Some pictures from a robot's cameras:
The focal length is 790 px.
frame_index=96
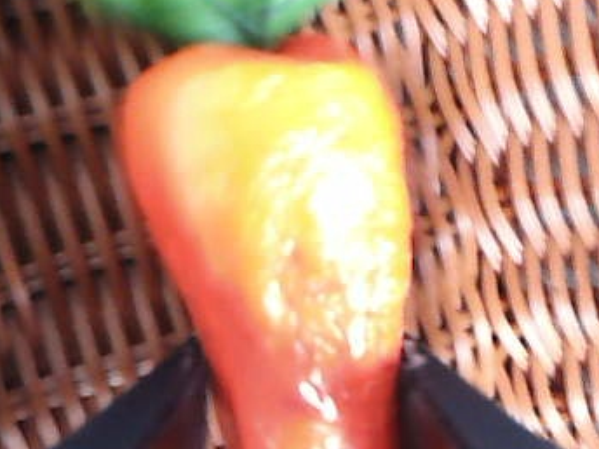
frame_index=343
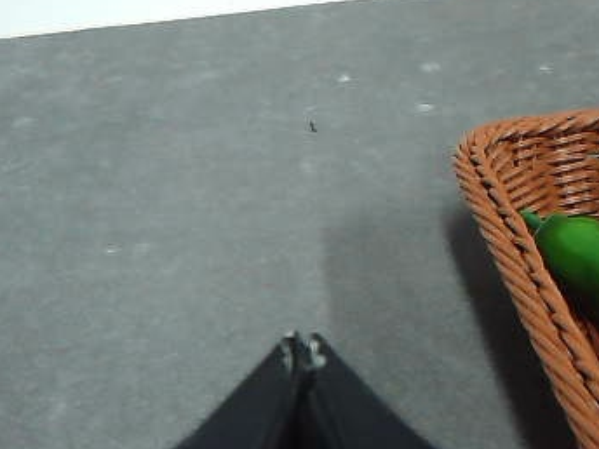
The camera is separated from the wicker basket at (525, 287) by 10.4 inches.
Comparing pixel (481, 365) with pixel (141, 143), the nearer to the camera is pixel (481, 365).
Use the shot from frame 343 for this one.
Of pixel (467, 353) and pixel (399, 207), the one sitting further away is pixel (399, 207).
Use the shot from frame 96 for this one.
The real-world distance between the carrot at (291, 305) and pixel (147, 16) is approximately 2.0 inches.
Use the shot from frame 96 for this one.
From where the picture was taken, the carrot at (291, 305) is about 3.9 inches away.
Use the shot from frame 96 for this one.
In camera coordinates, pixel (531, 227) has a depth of 5.7 inches.
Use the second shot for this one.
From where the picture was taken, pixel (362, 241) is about 15.7 inches away.
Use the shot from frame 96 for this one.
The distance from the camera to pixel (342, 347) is 4.0 inches.
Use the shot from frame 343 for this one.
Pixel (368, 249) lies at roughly 15.4 inches from the camera.
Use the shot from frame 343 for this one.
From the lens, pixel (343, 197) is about 17.2 inches away.
